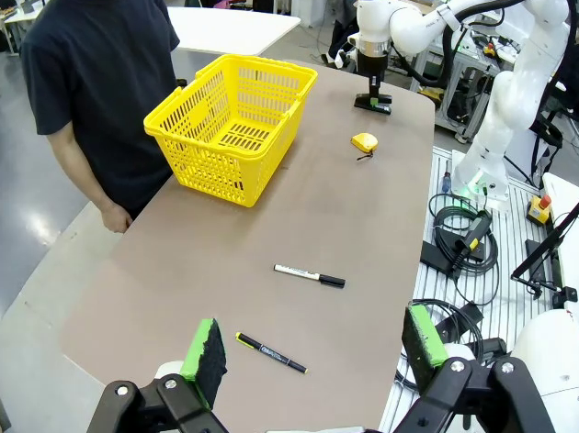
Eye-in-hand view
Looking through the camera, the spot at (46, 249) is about 1603 millimetres away.
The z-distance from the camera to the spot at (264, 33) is 1377 millimetres.
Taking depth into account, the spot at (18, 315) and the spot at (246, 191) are 1650 millimetres apart.
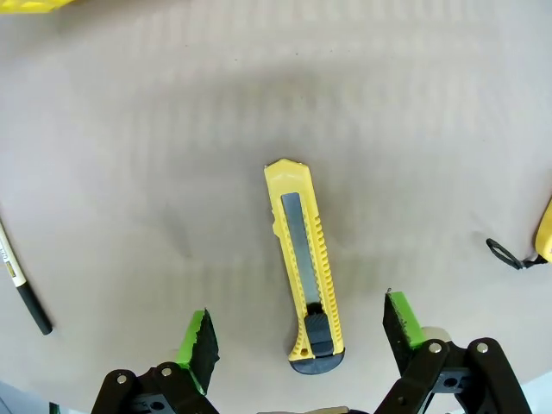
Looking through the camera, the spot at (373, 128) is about 151 millimetres away.
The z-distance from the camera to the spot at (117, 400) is 75 millimetres.
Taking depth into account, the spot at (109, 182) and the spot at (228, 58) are 99 millimetres apart.
